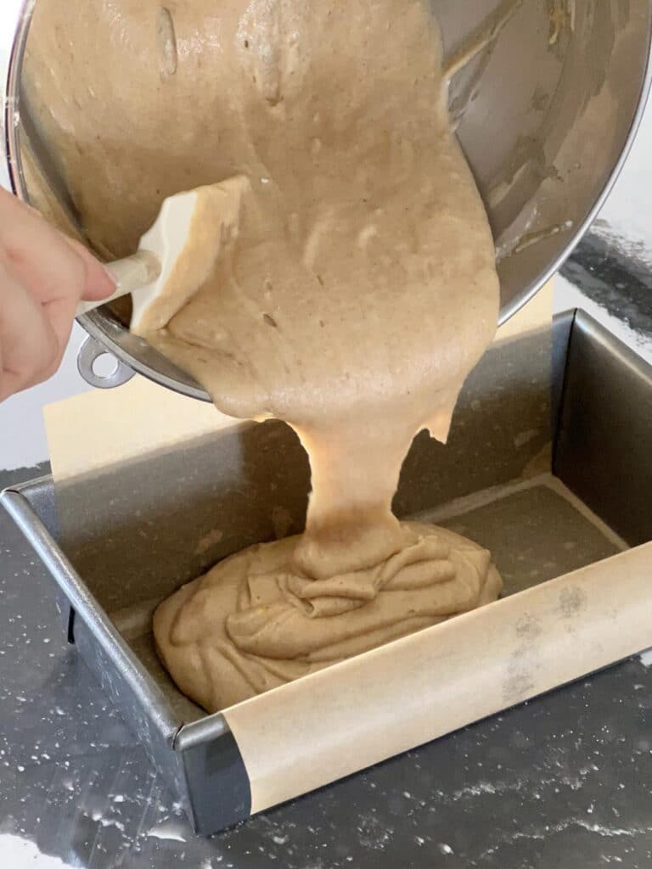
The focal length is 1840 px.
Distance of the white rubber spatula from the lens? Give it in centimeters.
71.0 centimetres
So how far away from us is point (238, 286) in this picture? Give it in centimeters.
75.4 centimetres
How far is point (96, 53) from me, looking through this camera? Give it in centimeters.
72.1 centimetres
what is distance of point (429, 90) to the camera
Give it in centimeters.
80.3 centimetres
